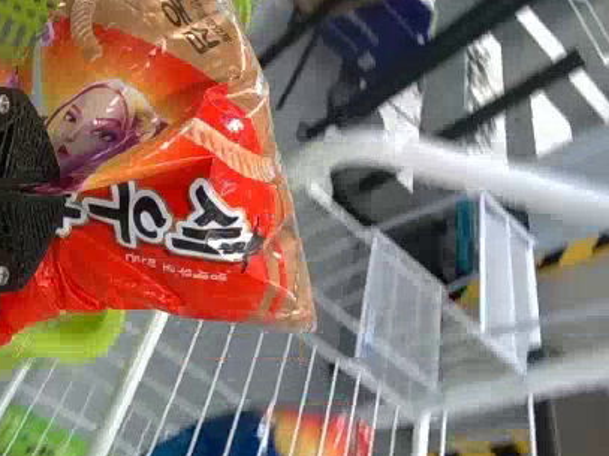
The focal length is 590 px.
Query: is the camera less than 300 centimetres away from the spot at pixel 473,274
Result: yes
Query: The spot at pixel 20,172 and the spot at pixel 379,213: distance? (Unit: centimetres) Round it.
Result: approx. 207 centimetres
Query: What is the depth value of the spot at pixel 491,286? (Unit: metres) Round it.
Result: approx. 1.63 metres
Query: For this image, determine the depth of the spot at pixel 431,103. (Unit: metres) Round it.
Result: approx. 3.02 metres
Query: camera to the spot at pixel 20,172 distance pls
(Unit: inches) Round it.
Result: approx. 6 inches
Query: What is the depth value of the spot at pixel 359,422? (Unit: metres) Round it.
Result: approx. 0.47 metres
